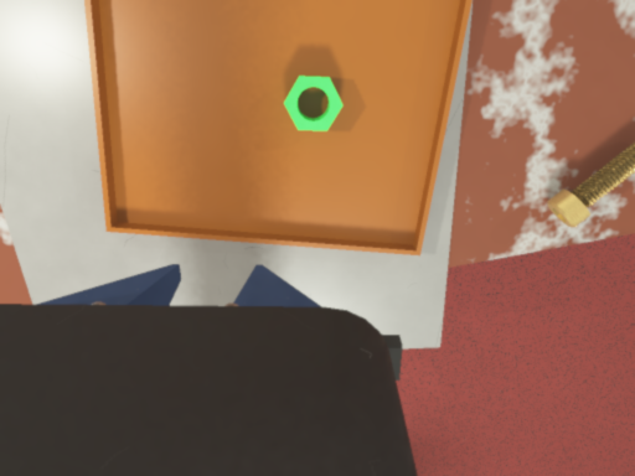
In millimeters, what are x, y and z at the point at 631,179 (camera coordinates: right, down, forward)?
(277, -52, 374)

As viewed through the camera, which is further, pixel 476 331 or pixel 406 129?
pixel 476 331

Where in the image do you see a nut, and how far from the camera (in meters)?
(333, 103), 0.319 meters

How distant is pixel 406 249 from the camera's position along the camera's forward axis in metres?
0.374

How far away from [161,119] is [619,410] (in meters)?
2.006

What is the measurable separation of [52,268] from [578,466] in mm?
2123

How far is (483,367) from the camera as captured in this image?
5.118 feet

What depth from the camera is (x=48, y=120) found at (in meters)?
0.340

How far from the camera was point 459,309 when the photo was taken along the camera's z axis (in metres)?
1.464

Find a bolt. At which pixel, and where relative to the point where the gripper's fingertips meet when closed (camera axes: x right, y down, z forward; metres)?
(592, 189), offset (0.267, -0.054, 0.190)

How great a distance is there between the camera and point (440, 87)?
336 mm

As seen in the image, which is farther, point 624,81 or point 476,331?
point 476,331

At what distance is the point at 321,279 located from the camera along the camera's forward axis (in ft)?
1.314

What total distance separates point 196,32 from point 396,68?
0.153 metres

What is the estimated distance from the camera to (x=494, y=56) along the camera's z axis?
33.3cm

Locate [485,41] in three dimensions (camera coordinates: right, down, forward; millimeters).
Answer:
(130, -152, 329)

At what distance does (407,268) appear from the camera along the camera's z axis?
15.70 inches

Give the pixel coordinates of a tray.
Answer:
(235,132)

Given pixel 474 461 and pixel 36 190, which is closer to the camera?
pixel 36 190

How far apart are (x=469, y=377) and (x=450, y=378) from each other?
6.9 centimetres
